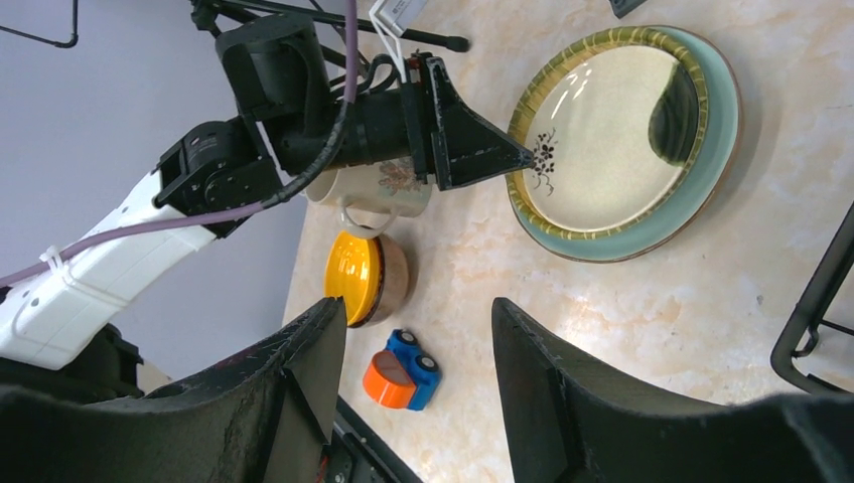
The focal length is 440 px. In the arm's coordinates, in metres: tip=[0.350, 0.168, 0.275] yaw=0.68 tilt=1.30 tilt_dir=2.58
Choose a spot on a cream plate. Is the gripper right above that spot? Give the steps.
Cream plate: pixel (612, 133)
Spot straight below the gripper: (689, 339)
Offset right in the image ≈ -0.022 m
Offset up in the image ≈ 0.166 m
Image right, in the arm's axes = (cos(yaw), sin(yaw)) = (cos(0.68), sin(0.68)) = (0.778, 0.629)
Image up, in the arm's axes = (-sin(yaw), cos(yaw)) = (-0.629, 0.778)
Move = offset right × image right + offset up × image up = -0.022 × (0.778, 0.629) + 0.166 × (-0.629, 0.778) = (-0.122, 0.115) m
New position = tip + move = (0.350, 0.168) + (-0.122, 0.115) = (0.228, 0.283) m
Distance to move = √((-0.122)² + 0.115²) = 0.168 m
Lined up (within 0.02 m)? 0.168 ≥ 0.02, so no
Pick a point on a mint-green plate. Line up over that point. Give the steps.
Mint-green plate: pixel (651, 233)
Spot straight below the gripper: (689, 339)
Offset right in the image ≈ -0.006 m
Offset up in the image ≈ 0.077 m
Image right, in the arm's axes = (cos(yaw), sin(yaw)) = (cos(0.68), sin(0.68)) = (0.778, 0.629)
Image up, in the arm's axes = (-sin(yaw), cos(yaw)) = (-0.629, 0.778)
Move = offset right × image right + offset up × image up = -0.006 × (0.778, 0.629) + 0.077 × (-0.629, 0.778) = (-0.053, 0.056) m
New position = tip + move = (0.350, 0.168) + (-0.053, 0.056) = (0.297, 0.224) m
Distance to move = √((-0.053)² + 0.056²) = 0.077 m
Lined up before moving (within 0.02 m)? 0.077 ≥ 0.02, so no
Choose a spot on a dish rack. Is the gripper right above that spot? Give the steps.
Dish rack: pixel (808, 319)
Spot straight below the gripper: (689, 339)
Offset right in the image ≈ 0.075 m
Offset up in the image ≈ 0.005 m
Image right, in the arm's axes = (cos(yaw), sin(yaw)) = (cos(0.68), sin(0.68)) = (0.778, 0.629)
Image up, in the arm's axes = (-sin(yaw), cos(yaw)) = (-0.629, 0.778)
Move = offset right × image right + offset up × image up = 0.075 × (0.778, 0.629) + 0.005 × (-0.629, 0.778) = (0.055, 0.051) m
New position = tip + move = (0.350, 0.168) + (0.055, 0.051) = (0.405, 0.219) m
Distance to move = √(0.055² + 0.051²) = 0.075 m
Lined up (within 0.02 m)? 0.075 ≥ 0.02, so no
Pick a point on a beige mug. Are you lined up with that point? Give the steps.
Beige mug: pixel (378, 188)
Spot straight below the gripper: (689, 339)
Offset right in the image ≈ -0.276 m
Offset up in the image ≈ 0.183 m
Image right, in the arm's axes = (cos(yaw), sin(yaw)) = (cos(0.68), sin(0.68)) = (0.778, 0.629)
Image up, in the arm's axes = (-sin(yaw), cos(yaw)) = (-0.629, 0.778)
Move = offset right × image right + offset up × image up = -0.276 × (0.778, 0.629) + 0.183 × (-0.629, 0.778) = (-0.330, -0.031) m
New position = tip + move = (0.350, 0.168) + (-0.330, -0.031) = (0.020, 0.137) m
Distance to move = √((-0.330)² + (-0.031)²) = 0.331 m
Lined up (within 0.02 m)? 0.331 ≥ 0.02, so no
